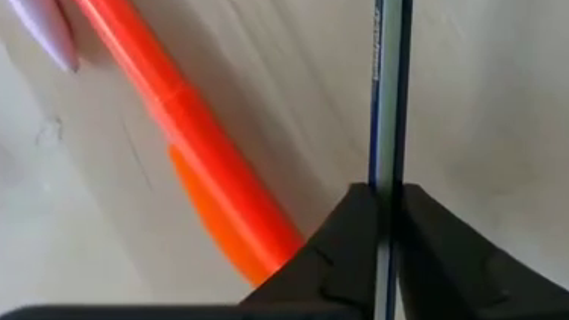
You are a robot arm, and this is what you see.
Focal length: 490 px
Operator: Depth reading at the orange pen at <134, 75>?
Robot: approximately 12.5 centimetres
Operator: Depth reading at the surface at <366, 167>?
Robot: approximately 12.7 centimetres
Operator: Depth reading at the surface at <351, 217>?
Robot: approximately 8.7 centimetres
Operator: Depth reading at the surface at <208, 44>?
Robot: approximately 12.5 centimetres
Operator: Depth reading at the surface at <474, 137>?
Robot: approximately 12.1 centimetres
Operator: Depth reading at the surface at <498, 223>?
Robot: approximately 12.6 centimetres
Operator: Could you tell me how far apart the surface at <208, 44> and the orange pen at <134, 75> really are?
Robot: approximately 1.9 centimetres
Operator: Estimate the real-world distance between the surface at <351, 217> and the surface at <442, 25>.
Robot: approximately 5.9 centimetres
